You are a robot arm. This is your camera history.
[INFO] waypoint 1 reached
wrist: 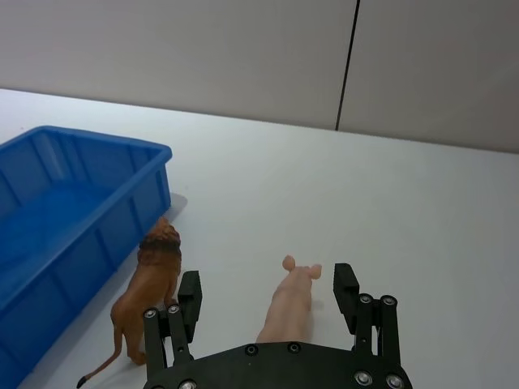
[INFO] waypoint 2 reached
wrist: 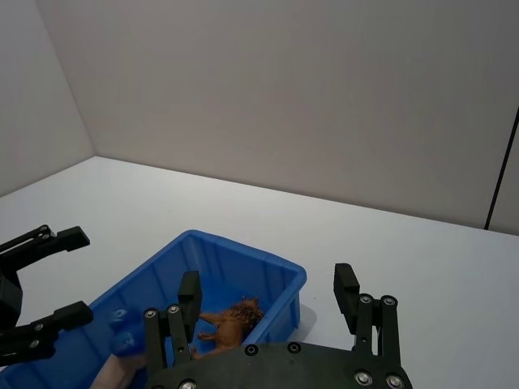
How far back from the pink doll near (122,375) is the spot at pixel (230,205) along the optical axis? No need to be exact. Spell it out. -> Thirty centimetres.
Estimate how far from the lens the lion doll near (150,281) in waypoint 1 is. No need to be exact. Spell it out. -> Twenty-three centimetres.
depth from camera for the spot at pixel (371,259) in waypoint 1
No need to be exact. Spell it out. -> Thirty-one centimetres.
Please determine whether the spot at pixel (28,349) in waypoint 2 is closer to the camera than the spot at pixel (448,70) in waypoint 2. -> Yes.
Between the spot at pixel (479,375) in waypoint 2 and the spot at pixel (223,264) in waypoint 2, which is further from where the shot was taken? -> The spot at pixel (223,264) in waypoint 2.
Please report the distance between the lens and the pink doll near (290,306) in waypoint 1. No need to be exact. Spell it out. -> Twenty-two centimetres.
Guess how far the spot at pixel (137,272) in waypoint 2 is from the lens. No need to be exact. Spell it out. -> Thirty-six centimetres.
